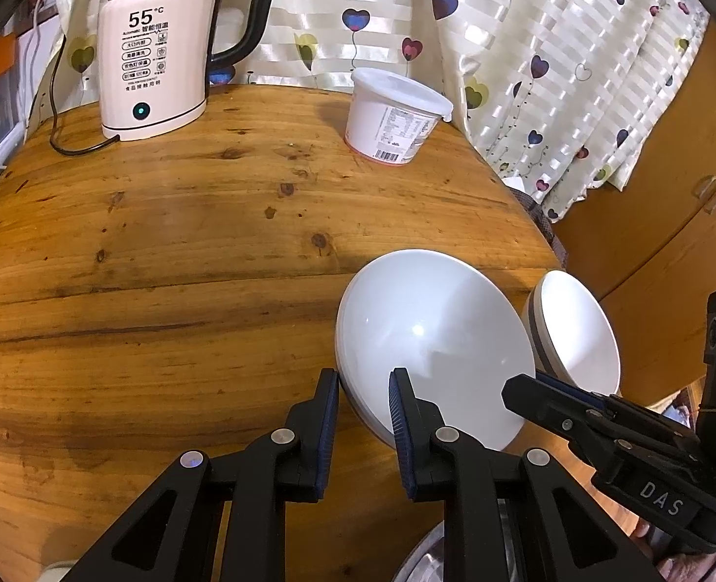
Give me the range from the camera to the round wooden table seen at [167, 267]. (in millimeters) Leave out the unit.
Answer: 175
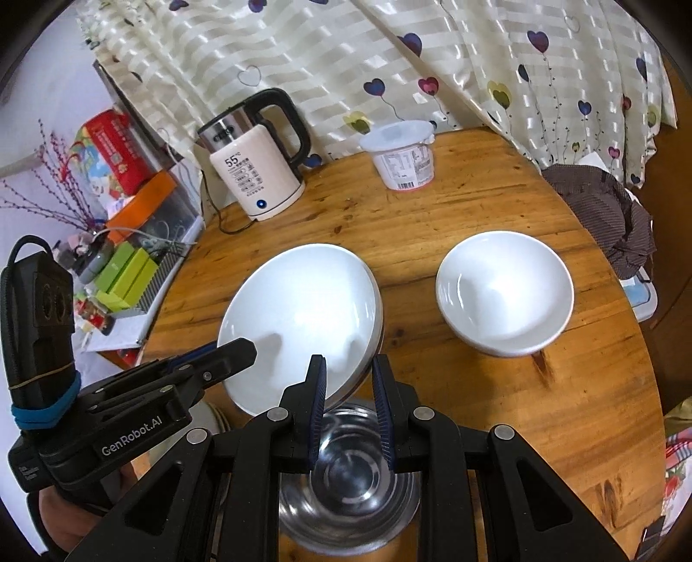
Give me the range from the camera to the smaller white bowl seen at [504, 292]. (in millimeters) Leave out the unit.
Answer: 205
